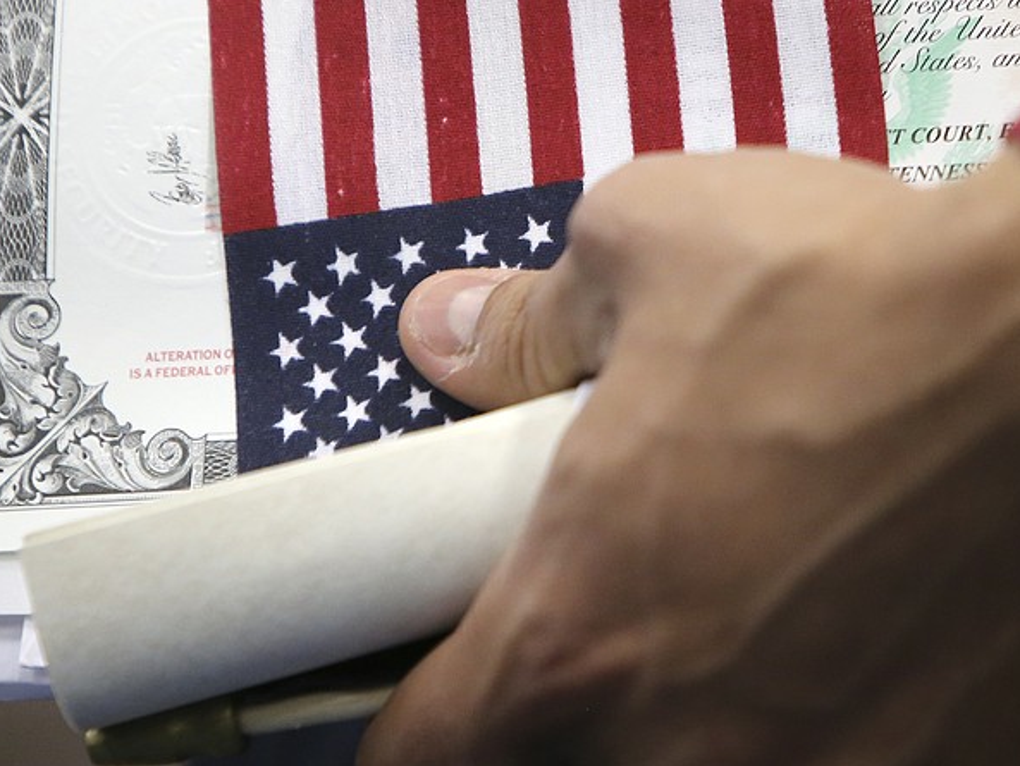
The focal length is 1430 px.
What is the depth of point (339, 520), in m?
0.21
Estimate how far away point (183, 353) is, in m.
0.29
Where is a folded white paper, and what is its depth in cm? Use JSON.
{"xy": [286, 563], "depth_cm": 21.3}
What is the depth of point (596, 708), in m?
0.20
